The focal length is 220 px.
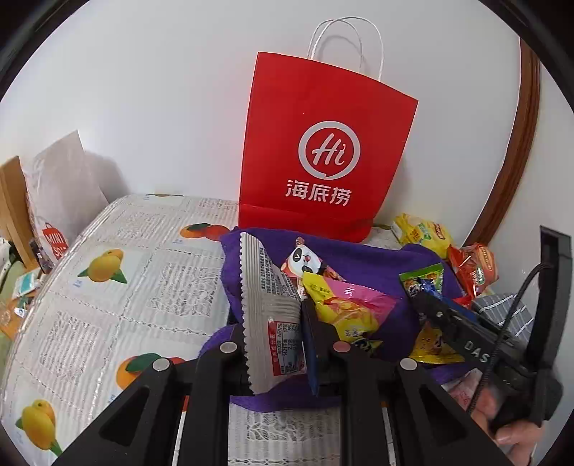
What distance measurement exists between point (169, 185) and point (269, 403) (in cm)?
42.7

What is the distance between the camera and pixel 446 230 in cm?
42.7

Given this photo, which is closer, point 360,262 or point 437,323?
point 437,323

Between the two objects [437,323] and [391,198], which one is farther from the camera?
[391,198]

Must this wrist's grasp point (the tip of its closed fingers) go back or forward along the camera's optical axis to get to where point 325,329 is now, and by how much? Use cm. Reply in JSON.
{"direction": "back", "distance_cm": 3.8}

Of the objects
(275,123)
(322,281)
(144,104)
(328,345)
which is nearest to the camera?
(328,345)

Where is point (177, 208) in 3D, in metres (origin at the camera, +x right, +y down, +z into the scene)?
(-0.201, -0.077, 0.374)

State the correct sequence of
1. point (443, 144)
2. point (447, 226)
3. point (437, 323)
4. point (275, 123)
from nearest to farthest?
point (437, 323) → point (275, 123) → point (443, 144) → point (447, 226)

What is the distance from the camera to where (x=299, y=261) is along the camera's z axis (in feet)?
0.72

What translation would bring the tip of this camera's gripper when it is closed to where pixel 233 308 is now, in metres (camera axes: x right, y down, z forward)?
(-0.046, 0.019, 0.061)

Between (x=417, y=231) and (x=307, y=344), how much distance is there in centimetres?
39.7

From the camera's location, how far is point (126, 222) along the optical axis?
1.024 ft

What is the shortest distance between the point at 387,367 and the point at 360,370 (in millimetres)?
15

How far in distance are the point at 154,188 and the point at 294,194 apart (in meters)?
0.31

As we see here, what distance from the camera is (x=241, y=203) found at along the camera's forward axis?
1.056 ft

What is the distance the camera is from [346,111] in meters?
0.23

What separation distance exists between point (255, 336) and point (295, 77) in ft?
0.88

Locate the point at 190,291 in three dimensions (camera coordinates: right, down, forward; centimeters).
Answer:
(-10.9, 5.0, 23.7)

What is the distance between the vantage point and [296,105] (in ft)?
0.74

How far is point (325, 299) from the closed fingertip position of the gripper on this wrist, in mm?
75

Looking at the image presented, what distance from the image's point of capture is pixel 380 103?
0.725 ft

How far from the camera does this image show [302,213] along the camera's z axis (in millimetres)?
330

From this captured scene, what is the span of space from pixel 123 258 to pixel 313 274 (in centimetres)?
25.6

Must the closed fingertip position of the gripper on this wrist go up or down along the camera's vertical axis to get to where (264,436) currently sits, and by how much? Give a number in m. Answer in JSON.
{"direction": "down", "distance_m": 0.118}

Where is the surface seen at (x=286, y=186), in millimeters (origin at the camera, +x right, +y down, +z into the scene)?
(3, -87, 301)

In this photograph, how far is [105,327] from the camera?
167 mm
